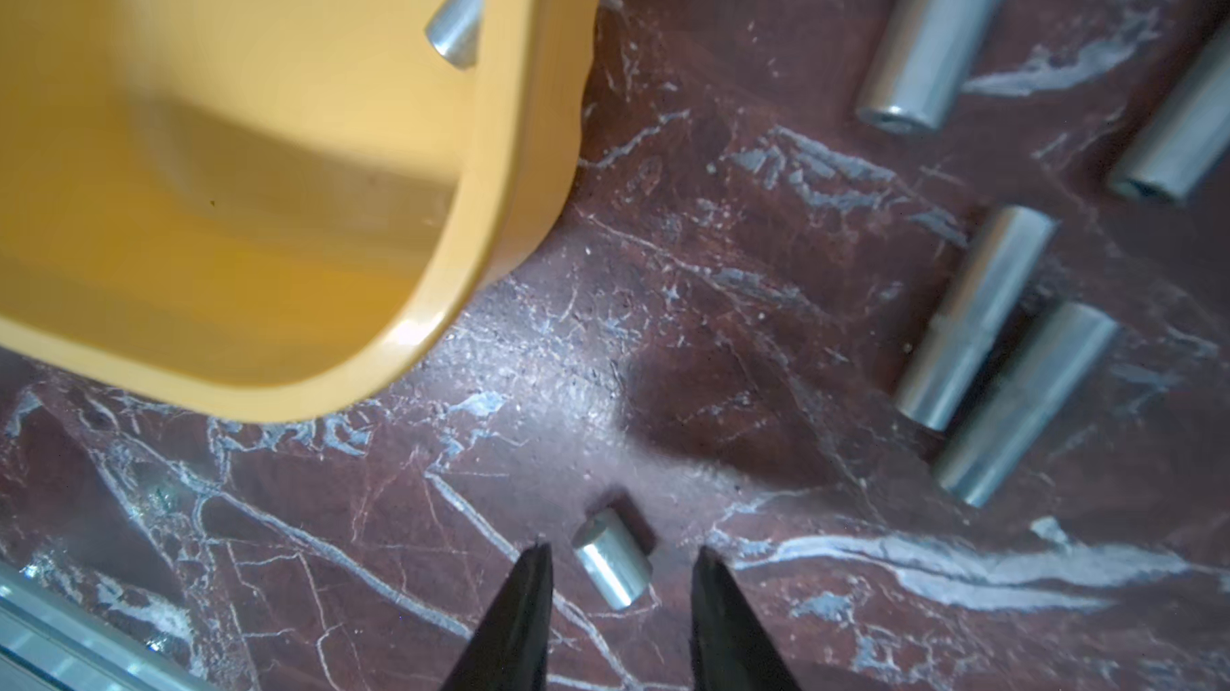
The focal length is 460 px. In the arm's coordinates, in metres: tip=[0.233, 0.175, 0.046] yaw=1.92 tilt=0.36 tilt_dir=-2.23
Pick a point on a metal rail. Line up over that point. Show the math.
Metal rail: pixel (81, 657)
Where the gripper would land: (645, 474)
Offset right in the picture ≈ -0.265 m
Offset up in the picture ≈ -0.120 m
Picture right, in the arm's axes = (cos(yaw), sin(yaw)) = (cos(1.92), sin(1.92)) = (-0.342, 0.940)
Picture up, in the arm's axes = (-sin(yaw), cos(yaw)) = (-0.940, -0.342)
Move = offset right * picture right + offset up * picture up = -0.265 * (-0.342, 0.940) + (-0.120) * (-0.940, -0.342) = (0.203, -0.208) m
New position = tip + move = (0.233, 0.175) + (0.203, -0.208) = (0.436, -0.033) m
Length of the move = sqrt(0.203^2 + (-0.208)^2) = 0.291 m
Lined up before the move (within 0.02 m)? 0.291 >= 0.02, so no
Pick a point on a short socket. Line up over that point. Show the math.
Short socket: pixel (612, 566)
Where the gripper would land: (645, 474)
Offset right in the picture ≈ -0.008 m
Offset up in the picture ≈ -0.024 m
Picture right, in the arm's axes = (cos(yaw), sin(yaw)) = (cos(1.92), sin(1.92)) = (-0.342, 0.940)
Picture up, in the arm's axes = (-sin(yaw), cos(yaw)) = (-0.940, -0.342)
Move = offset right * picture right + offset up * picture up = -0.008 * (-0.342, 0.940) + (-0.024) * (-0.940, -0.342) = (0.025, 0.001) m
New position = tip + move = (0.233, 0.175) + (0.025, 0.001) = (0.258, 0.176) m
Length of the move = sqrt(0.025^2 + 0.001^2) = 0.025 m
Lined up before the move (within 0.02 m)? 0.025 >= 0.02, so no
